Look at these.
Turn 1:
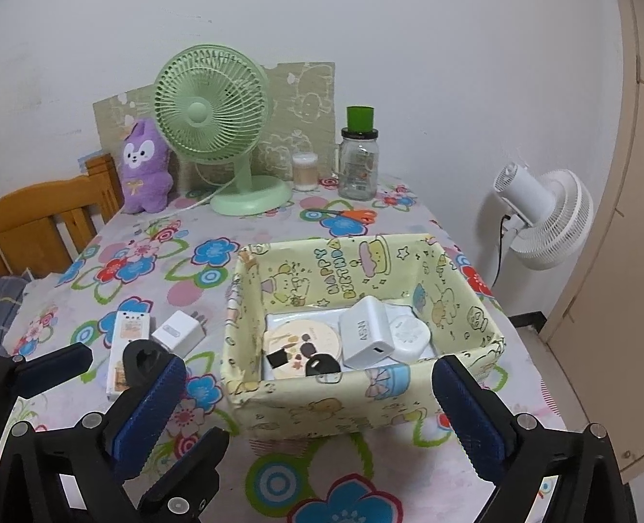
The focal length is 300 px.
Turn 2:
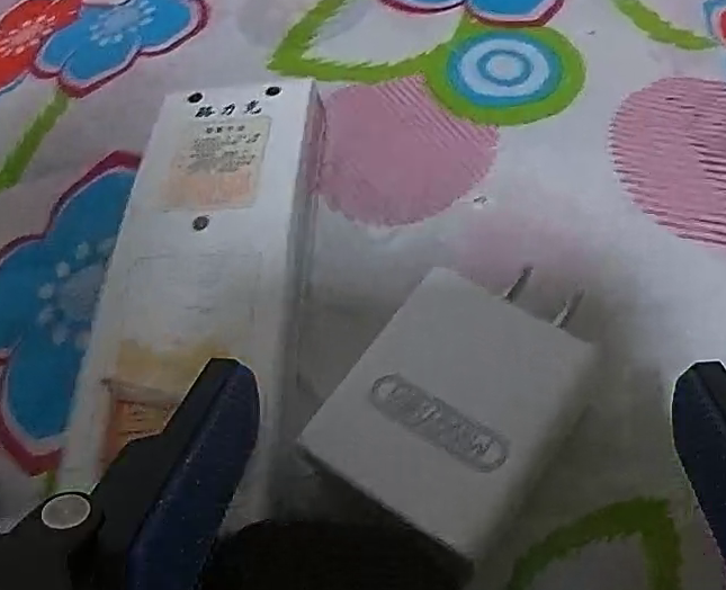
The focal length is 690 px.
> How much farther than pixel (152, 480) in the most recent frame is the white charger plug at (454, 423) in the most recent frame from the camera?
Behind pixel (152, 480) in the most recent frame, at a greater camera distance, sits the white charger plug at (454, 423) in the most recent frame, by 28 mm.
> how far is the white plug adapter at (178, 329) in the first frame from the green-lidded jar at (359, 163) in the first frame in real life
As the crow flies, the green-lidded jar at (359, 163) in the first frame to the white plug adapter at (178, 329) in the first frame is 433 mm.
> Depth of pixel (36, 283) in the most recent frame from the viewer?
From where the picture was taken, pixel (36, 283) in the most recent frame is about 181 mm away.
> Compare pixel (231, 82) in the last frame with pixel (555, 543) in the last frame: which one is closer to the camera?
The nearer to the camera, of pixel (231, 82) in the last frame and pixel (555, 543) in the last frame, is pixel (555, 543) in the last frame.
